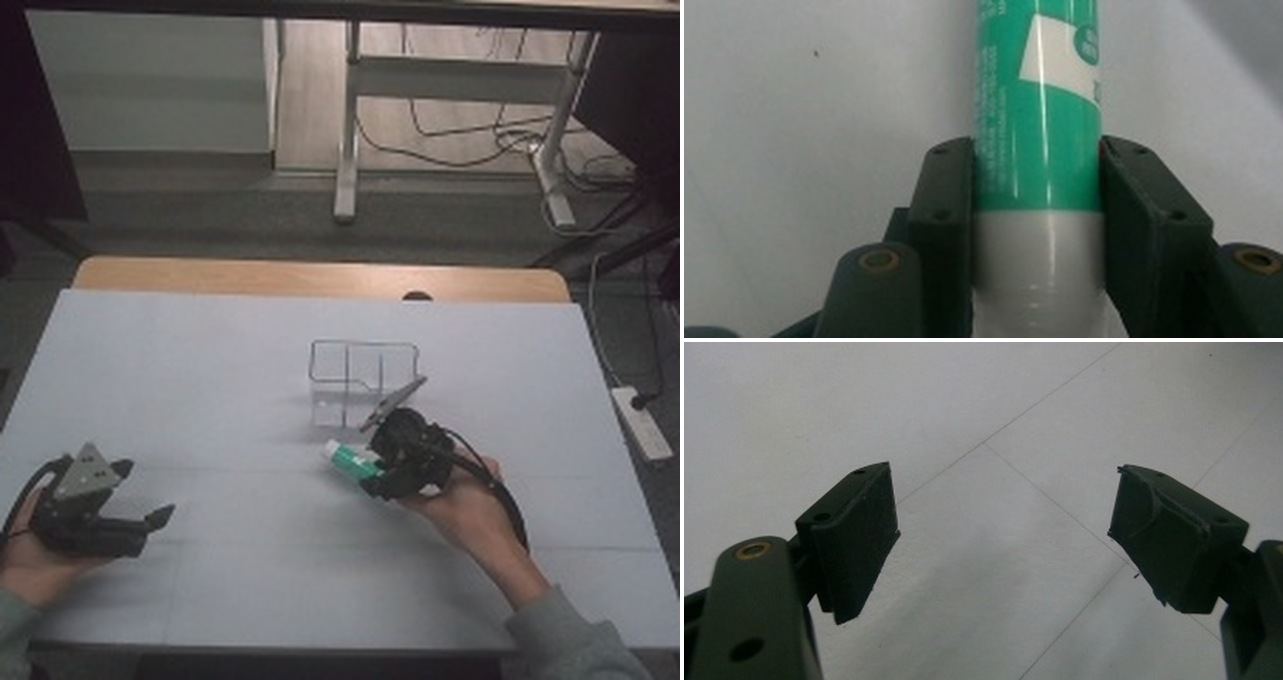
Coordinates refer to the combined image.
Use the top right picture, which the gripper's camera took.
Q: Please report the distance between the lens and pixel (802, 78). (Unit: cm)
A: 13.5 cm
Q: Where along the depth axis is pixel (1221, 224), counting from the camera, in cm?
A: 12.4 cm
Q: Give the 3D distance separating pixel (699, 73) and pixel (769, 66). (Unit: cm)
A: 1.9 cm
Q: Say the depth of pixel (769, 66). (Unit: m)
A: 0.136 m
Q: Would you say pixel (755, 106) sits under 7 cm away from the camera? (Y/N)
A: N
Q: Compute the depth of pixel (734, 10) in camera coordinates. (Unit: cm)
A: 13.8 cm
